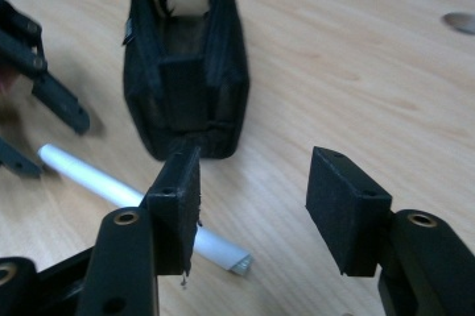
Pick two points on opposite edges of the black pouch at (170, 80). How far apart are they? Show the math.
True size ≈ 6.3 cm
Opposite edges: (123, 80), (248, 80)
Size in pixels = 248 − 123 = 125 px
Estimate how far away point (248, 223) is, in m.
0.158
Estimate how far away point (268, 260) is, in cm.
14.6
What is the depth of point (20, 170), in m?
0.159
